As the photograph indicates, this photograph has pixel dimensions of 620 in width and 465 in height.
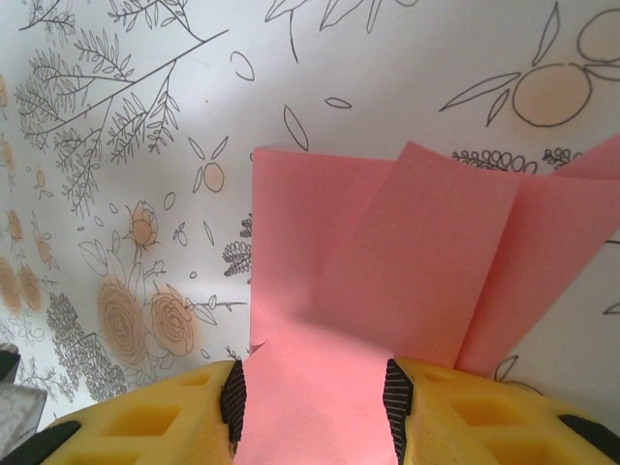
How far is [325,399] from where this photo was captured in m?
0.106

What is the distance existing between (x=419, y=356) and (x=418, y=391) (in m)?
0.016

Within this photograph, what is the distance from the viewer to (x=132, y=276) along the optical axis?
158 millimetres

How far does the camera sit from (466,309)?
0.079 meters

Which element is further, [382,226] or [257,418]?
[257,418]

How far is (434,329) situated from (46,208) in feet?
0.668

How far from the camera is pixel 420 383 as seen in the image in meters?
0.075

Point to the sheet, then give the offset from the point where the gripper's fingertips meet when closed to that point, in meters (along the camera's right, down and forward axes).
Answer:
(387, 252), offset (0.016, -0.031, -0.007)

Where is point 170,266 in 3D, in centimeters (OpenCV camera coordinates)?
(-5.3, 1.3, 14.1)

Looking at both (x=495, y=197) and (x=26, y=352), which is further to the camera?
(x=26, y=352)

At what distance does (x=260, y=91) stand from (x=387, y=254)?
0.055m

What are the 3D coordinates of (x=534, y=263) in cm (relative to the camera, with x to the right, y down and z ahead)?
(4.2, 0.6, 7.1)

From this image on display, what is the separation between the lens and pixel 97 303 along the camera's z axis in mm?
182

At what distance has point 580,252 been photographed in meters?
0.067

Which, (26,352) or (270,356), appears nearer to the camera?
(270,356)

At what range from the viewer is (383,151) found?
0.278 ft

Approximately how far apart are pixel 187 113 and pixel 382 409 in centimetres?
10.4

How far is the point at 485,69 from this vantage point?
0.231ft
